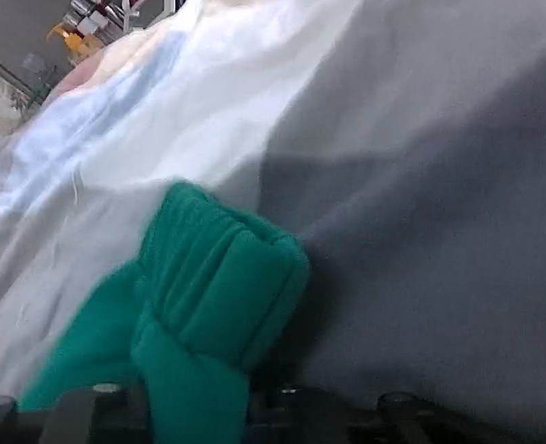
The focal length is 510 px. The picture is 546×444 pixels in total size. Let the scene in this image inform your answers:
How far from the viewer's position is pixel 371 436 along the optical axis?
8.2cm

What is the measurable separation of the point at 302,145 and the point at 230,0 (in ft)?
0.735

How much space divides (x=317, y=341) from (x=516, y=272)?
53 mm

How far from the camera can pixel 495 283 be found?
0.101 m

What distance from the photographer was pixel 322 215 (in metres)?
0.149

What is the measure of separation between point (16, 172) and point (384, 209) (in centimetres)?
46.4

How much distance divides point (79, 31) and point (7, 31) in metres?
0.152

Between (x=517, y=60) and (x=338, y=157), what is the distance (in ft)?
0.212

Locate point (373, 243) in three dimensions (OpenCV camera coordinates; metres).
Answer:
(0.026, 0.005, 0.130)

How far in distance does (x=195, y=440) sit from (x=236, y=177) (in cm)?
12.2

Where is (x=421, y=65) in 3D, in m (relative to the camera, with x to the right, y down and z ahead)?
(0.048, -0.049, 0.150)

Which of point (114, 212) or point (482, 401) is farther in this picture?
point (114, 212)

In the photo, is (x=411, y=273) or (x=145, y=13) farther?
(x=145, y=13)

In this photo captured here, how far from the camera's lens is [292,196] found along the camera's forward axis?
0.552ft

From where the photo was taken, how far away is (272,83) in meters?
0.232

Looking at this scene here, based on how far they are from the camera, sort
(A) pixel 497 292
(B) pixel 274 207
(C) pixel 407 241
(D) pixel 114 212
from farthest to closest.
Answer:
(D) pixel 114 212, (B) pixel 274 207, (C) pixel 407 241, (A) pixel 497 292

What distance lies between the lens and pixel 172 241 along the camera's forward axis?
0.125 metres

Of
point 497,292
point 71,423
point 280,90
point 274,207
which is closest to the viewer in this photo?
point 71,423

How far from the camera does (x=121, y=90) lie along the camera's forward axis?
401mm

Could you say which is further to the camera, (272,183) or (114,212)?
(114,212)

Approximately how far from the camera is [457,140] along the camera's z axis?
0.125 metres

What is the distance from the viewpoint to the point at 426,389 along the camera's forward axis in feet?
0.333

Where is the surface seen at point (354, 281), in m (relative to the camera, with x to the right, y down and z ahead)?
(0.021, 0.015, 0.128)
